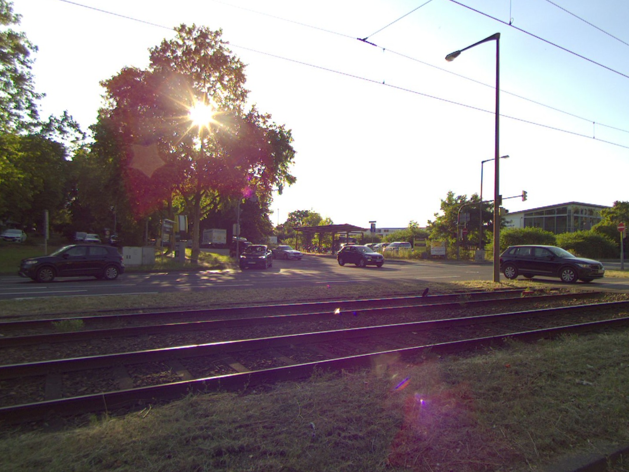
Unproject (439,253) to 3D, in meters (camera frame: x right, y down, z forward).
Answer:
(12.94, 1.75, 44.91)

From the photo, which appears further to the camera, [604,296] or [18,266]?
[18,266]

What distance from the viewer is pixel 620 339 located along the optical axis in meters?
6.45

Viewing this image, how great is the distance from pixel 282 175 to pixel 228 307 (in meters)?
37.6

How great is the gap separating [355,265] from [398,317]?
67.5 feet

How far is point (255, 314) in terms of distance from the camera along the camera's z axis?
9381 mm

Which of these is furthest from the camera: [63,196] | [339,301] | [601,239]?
[63,196]

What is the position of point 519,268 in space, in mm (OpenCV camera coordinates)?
(9924, 1550, 21109)

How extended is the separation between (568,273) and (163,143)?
3184 centimetres

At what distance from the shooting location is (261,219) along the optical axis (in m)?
78.2

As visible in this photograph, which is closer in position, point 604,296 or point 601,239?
point 604,296

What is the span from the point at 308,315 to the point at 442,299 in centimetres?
403

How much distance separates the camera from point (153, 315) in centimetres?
878

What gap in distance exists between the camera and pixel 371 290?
1310cm

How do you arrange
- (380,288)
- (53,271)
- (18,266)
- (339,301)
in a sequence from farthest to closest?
1. (18,266)
2. (53,271)
3. (380,288)
4. (339,301)

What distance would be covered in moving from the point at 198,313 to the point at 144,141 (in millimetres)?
23553

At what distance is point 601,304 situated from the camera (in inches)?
460

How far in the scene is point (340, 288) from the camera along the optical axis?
13040 millimetres

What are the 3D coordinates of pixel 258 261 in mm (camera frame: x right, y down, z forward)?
(-3876, 1689, 29120)

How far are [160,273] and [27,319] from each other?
1374 centimetres

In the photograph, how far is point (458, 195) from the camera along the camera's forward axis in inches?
1879

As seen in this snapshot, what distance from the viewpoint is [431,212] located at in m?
49.9

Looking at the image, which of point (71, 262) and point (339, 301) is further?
point (71, 262)
